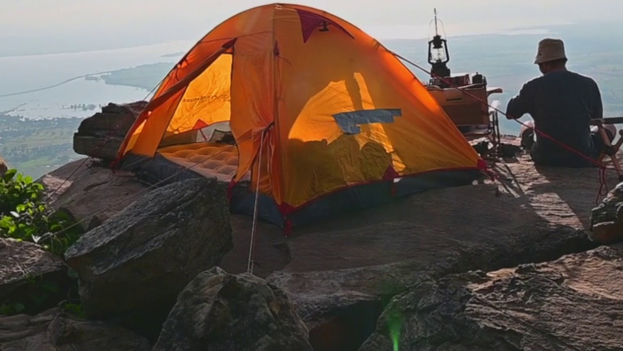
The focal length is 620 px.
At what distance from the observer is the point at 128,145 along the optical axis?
10.3 meters

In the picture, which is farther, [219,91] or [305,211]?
[219,91]

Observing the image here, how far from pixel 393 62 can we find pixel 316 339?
5.02 meters

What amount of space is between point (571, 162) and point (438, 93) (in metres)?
2.32

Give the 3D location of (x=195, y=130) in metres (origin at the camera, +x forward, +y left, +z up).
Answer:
(11.21, 2.07, 0.80)

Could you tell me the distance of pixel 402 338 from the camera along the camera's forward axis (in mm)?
4117

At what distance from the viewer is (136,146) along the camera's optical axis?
10.2 m

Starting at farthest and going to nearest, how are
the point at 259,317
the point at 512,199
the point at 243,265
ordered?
the point at 512,199 > the point at 243,265 > the point at 259,317

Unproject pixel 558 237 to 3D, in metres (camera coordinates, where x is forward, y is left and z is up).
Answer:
(6.14, -2.46, -0.62)

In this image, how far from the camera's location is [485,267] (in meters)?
5.85

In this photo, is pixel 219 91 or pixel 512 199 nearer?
pixel 512 199

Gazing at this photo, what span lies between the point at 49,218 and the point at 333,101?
4143 mm

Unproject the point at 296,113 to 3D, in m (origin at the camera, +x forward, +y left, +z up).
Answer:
(7.59, 0.18, 0.75)

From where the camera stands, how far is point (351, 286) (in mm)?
5176

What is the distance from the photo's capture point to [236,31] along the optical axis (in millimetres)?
8873

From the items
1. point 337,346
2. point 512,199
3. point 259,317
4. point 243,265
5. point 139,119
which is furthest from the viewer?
point 139,119

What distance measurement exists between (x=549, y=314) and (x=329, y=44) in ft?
17.5

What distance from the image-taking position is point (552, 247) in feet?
19.9

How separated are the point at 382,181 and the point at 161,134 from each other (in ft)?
13.1

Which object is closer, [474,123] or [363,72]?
[363,72]

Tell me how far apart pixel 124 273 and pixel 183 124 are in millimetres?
6428

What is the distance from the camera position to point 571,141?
28.1ft

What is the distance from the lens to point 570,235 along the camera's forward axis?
20.2 ft
